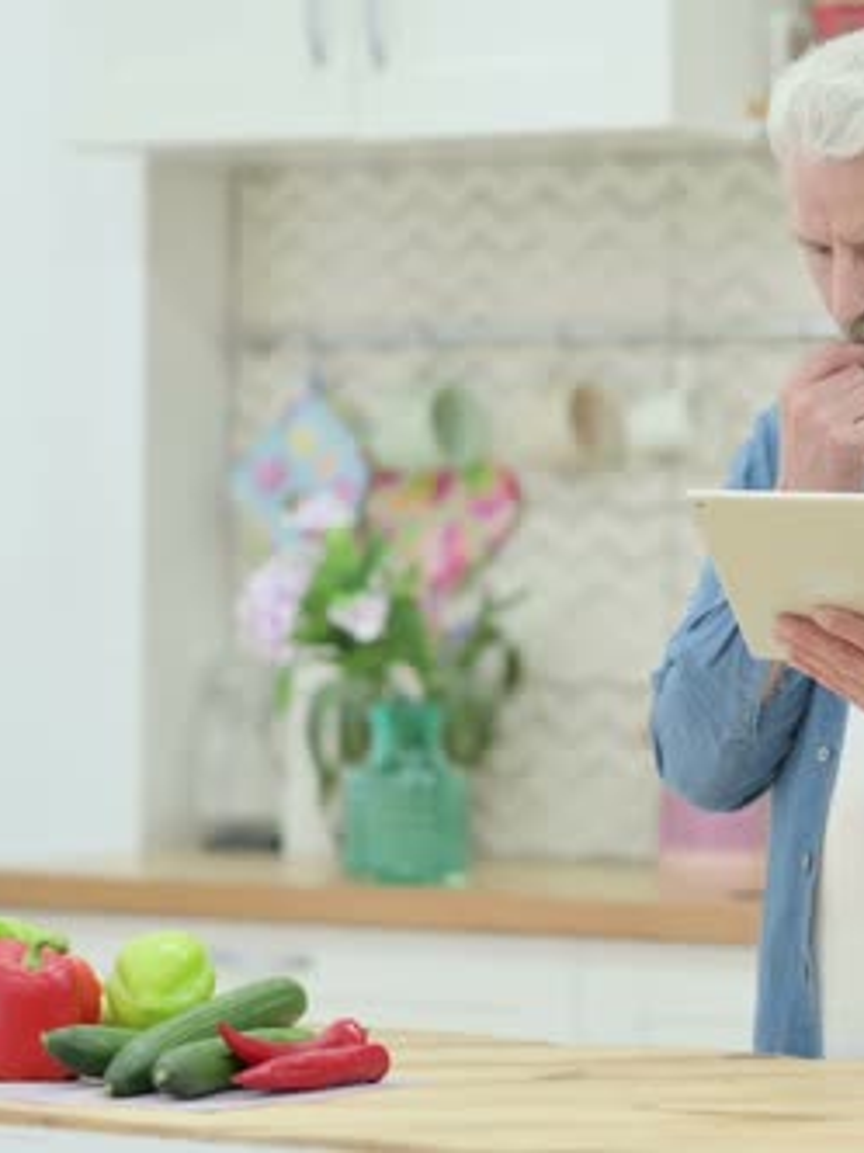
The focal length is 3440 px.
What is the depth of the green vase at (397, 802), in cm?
428.9
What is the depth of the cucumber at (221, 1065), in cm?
233.6
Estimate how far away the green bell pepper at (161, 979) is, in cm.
251.2
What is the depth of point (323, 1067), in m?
2.37
